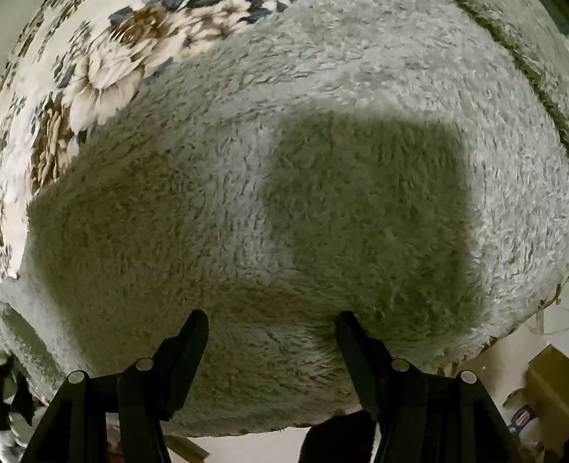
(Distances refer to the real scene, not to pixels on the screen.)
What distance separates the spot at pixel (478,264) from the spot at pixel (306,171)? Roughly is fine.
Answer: That's roughly 10 cm.
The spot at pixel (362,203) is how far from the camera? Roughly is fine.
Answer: Close to 12 cm.
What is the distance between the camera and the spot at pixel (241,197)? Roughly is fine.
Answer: Estimated at 13 cm.
